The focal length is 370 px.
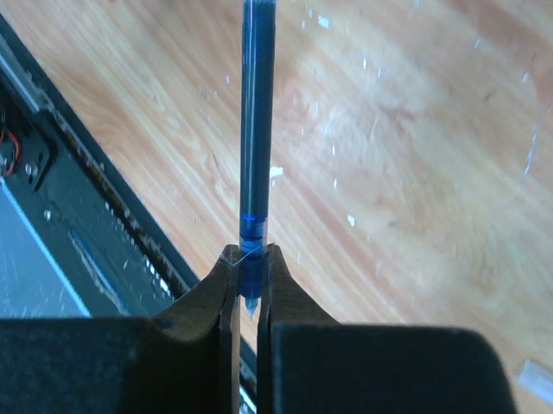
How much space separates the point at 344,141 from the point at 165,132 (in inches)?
6.00

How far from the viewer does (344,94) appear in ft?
0.75

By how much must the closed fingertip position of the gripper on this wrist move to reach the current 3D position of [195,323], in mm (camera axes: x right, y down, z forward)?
(-8, 4, -76)

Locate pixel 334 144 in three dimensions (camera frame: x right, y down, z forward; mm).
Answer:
(37, -40, 238)

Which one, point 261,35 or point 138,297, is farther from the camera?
point 138,297

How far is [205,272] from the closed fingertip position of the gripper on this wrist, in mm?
173

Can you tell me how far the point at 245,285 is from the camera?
114 millimetres

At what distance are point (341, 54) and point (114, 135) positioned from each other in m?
0.22

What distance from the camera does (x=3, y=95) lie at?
0.39m

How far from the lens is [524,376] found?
205 mm

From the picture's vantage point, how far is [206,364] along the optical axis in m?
0.05

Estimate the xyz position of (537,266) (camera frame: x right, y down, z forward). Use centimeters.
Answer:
(13.8, 3.1, 19.7)

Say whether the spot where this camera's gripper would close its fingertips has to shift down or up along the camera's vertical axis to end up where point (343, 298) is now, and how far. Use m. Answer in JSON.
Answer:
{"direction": "down", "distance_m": 0.044}

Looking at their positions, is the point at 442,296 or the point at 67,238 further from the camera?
the point at 67,238

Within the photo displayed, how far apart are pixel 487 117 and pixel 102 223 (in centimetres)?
33.5

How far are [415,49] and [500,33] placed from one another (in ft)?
0.13

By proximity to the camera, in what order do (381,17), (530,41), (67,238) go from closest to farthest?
(530,41)
(381,17)
(67,238)

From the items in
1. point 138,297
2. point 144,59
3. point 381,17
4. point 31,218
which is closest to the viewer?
point 381,17

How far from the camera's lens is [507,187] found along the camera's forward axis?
197 millimetres

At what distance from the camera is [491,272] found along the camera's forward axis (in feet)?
0.68

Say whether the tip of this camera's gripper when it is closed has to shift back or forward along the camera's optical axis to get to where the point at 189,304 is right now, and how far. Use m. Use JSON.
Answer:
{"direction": "back", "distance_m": 0.063}

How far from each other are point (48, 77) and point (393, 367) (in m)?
0.44

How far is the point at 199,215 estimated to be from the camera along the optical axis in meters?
0.30

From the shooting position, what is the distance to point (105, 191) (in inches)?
14.08

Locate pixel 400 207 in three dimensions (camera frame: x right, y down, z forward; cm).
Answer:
(7.5, 0.0, 22.5)

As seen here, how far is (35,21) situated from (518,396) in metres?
0.50

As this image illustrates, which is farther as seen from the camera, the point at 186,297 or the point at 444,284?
the point at 444,284
